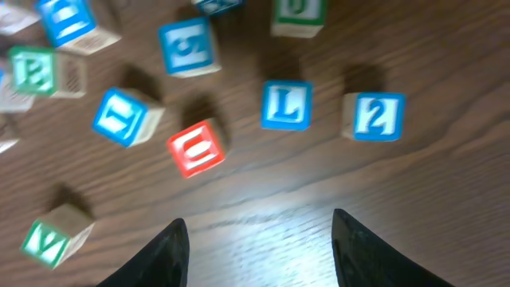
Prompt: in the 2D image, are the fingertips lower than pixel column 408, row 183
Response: yes

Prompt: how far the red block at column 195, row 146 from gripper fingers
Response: 0.092 m

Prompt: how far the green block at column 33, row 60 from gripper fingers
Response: 0.186 m

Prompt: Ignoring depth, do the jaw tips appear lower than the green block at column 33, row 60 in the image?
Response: yes

